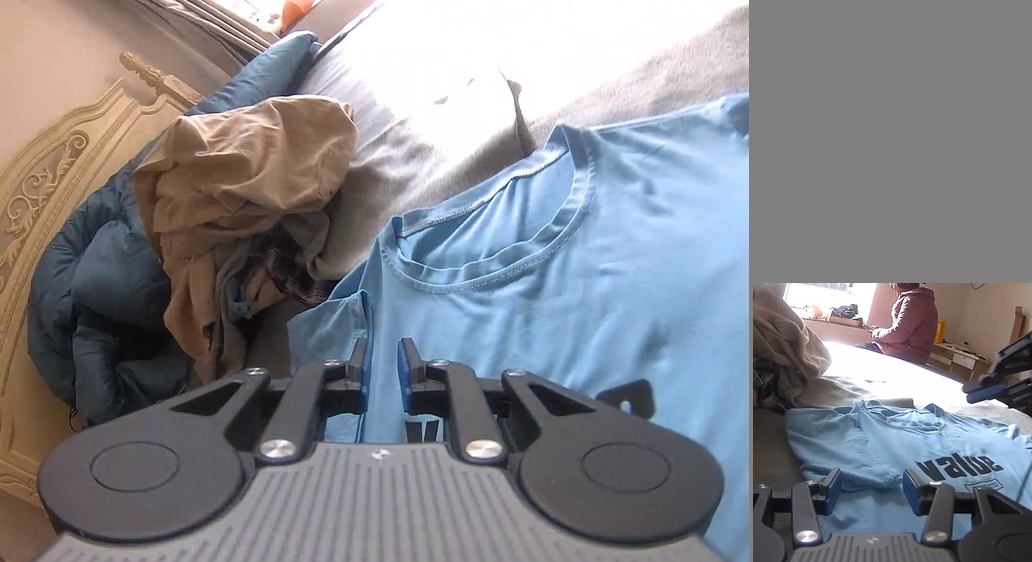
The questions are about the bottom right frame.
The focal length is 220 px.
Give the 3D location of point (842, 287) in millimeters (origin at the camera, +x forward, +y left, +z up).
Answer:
(2462, 632, 1797)

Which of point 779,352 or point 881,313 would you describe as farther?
point 881,313

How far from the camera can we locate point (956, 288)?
2338 millimetres

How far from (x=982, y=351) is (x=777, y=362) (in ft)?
8.004

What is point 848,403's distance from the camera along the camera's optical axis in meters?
0.456

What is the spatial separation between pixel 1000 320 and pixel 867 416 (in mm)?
2409

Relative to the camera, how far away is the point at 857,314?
235.2 centimetres

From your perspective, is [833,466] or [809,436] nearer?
[833,466]

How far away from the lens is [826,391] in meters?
0.473

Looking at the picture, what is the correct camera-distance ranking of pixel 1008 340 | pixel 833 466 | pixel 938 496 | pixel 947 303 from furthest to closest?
pixel 947 303, pixel 1008 340, pixel 833 466, pixel 938 496

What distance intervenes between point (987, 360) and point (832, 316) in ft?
5.409

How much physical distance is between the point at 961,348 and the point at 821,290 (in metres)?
1.898

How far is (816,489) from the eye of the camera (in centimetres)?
10.5

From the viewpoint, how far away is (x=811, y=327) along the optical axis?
6.349 ft

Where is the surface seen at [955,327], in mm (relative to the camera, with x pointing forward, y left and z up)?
(2552, -826, 1209)

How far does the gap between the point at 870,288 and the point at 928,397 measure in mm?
2012

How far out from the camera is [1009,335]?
2007 mm

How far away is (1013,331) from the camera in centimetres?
190.2

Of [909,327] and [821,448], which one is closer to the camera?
[821,448]

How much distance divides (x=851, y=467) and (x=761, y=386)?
0.783ft

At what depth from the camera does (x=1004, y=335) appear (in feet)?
6.742

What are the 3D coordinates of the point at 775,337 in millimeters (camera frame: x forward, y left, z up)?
(343, 215, 159)

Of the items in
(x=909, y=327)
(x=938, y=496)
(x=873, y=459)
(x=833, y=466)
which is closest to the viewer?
(x=938, y=496)
